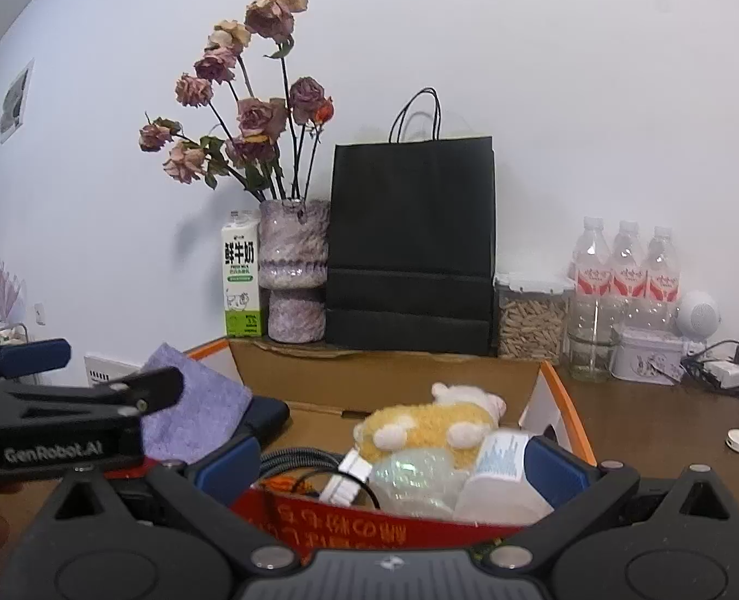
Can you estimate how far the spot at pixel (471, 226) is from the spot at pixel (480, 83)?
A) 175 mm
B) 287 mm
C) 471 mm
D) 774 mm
B
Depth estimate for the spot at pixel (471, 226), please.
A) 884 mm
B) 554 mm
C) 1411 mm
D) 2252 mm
B
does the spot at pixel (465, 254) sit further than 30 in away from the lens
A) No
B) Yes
A
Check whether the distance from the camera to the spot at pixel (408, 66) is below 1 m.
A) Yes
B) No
A
